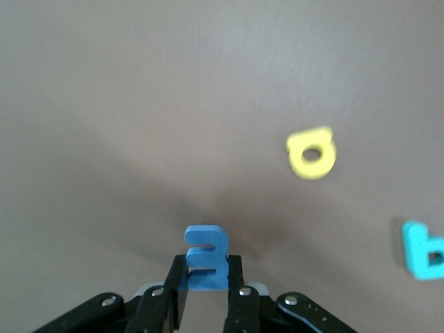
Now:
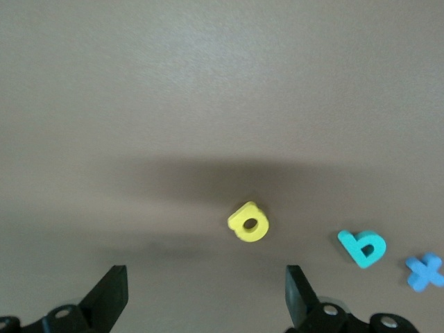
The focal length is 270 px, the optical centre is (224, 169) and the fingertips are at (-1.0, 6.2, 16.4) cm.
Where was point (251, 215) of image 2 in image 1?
[320, 143]
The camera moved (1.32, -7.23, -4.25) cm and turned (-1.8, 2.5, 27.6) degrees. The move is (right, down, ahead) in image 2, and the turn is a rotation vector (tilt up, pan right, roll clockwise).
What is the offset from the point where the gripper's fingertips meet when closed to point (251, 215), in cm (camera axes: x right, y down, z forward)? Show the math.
In image 1: (320, 143)
Lens distortion: small
Corrected for the turn = (320, 143) rotated by (1.8, -2.5, -27.6) degrees = (283, 97)
Disparity in y = 97 − 215 = -118 px
Pixels from centre = 97 − 169 = -72 px
Depth = (focal length × move down − pixels from centre × move ahead) ÷ disparity = (270 × (-7.23) − (-72) × (-4.25)) ÷ (-118) = (-1952.1 − 306) ÷ (-118) = -2258.1 ÷ (-118) = 19.1 cm
Right of the camera = (x − centre x) × depth ÷ focal length = (251 − 224) × 19.1 ÷ 270 = 1.9 cm
Down from the camera = (y − centre y) × depth ÷ focal length = (215 − 169) × 19.1 ÷ 270 = 3.3 cm
Offset = (right, down, depth) − fingertips = (1.9, 3.3, 19.1) − (-1.0, 6.2, 16.4) = (2.9, -2.9, 2.7) cm
Between the fingers? no
